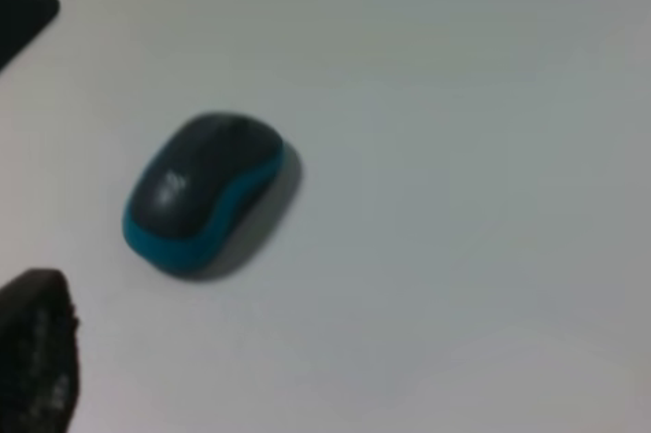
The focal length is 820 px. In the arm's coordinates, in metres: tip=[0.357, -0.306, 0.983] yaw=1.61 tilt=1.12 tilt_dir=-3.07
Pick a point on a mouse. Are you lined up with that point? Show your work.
Mouse: at (204, 191)
Going straight down, the gripper lands: below the picture
Gap right in the picture: about -0.094 m
Gap up in the picture: about 0.184 m
Picture right, in the arm's axes = (cos(yaw), sin(yaw)) = (cos(1.61), sin(1.61)) = (-0.039, 0.999)
Picture up, in the arm's axes = (-sin(yaw), cos(yaw)) = (-0.999, -0.039)
Move = gap right * picture right + gap up * picture up = -0.094 * (-0.039, 0.999) + 0.184 * (-0.999, -0.039) = (-0.180, -0.101) m
Goal = tip + move = (0.357, -0.306) + (-0.180, -0.101) = (0.177, -0.407) m
Distance to move = sqrt((-0.180)^2 + (-0.101)^2) = 0.206 m
Lined up (within 0.02 m)? 0.206 >= 0.02, so no
